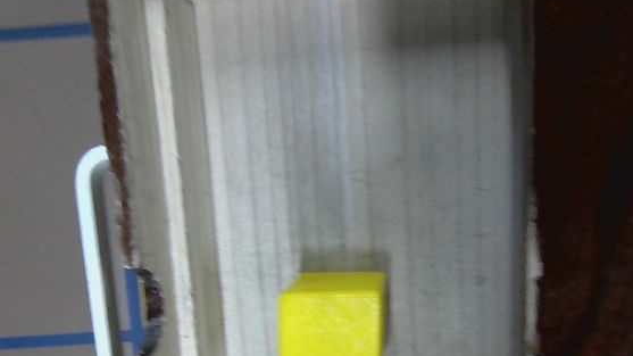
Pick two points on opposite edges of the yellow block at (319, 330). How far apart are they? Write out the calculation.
Physical size ≈ 4.8 cm
Edge pixels: (280, 330), (382, 330)
Size in the image = 382 - 280 = 102 px
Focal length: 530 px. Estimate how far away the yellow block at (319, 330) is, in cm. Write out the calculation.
Distance from the camera = focal length * physical size / size in the image = 530 * 4.8 / 102 = 24.9 cm
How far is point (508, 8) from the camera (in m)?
0.268
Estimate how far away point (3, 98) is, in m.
0.390
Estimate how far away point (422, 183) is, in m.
0.281
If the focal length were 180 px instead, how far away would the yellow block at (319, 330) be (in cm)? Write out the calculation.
Distance from the camera = focal length * physical size / size in the image = 180 * 4.8 / 102 = 8.5 cm
